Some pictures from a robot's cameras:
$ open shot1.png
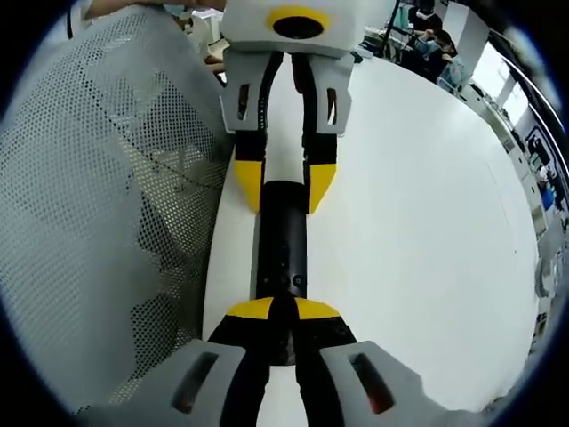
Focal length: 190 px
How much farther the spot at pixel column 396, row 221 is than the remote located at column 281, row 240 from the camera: 3 centimetres.
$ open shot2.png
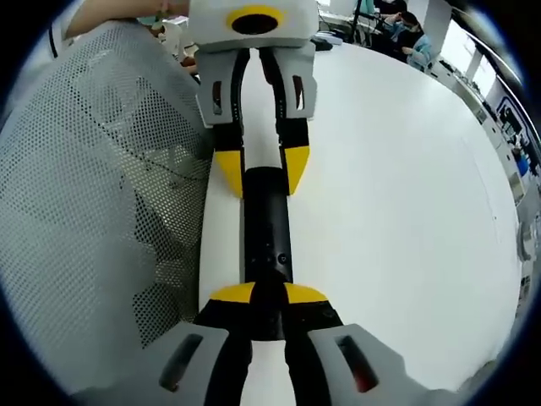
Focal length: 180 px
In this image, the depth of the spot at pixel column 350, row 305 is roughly 13 centimetres.
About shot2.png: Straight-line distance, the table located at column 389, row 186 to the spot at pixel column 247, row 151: 17 centimetres.
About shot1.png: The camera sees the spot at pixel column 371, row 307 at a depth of 14 centimetres.
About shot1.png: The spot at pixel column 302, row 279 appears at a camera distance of 13 centimetres.
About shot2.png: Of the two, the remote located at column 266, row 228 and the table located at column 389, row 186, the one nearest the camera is the remote.
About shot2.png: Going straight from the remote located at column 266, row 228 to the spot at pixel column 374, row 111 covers 26 centimetres.
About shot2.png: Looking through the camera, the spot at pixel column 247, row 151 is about 19 centimetres away.
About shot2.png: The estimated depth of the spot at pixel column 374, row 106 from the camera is 23 centimetres.
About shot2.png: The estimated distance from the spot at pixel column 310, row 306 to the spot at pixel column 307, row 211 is 10 centimetres.
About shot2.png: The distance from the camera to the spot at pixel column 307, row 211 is 16 centimetres.
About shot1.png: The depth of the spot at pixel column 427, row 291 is 14 centimetres.
